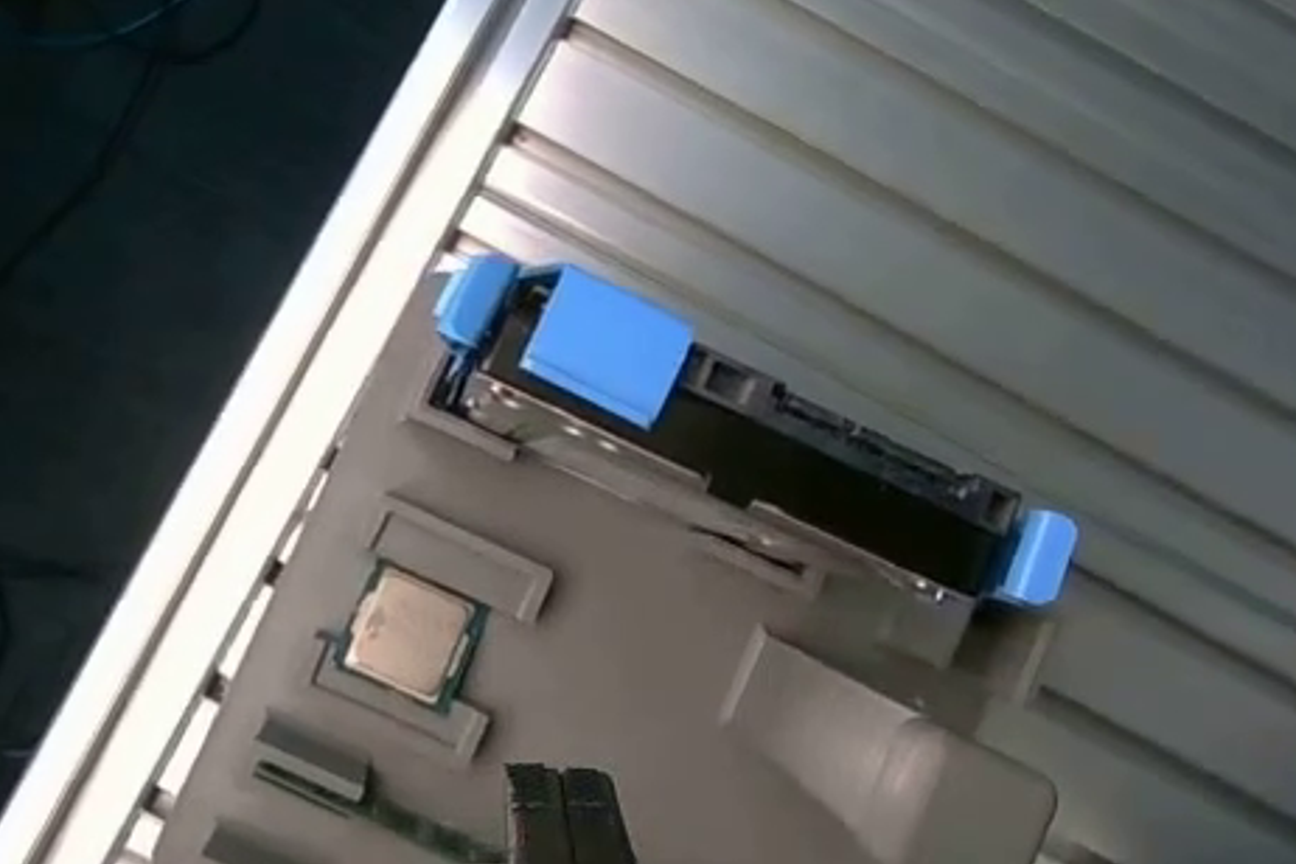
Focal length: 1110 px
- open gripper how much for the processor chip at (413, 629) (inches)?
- Approximately 1.5 in
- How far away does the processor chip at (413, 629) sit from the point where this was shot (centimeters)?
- Approximately 33.3 cm
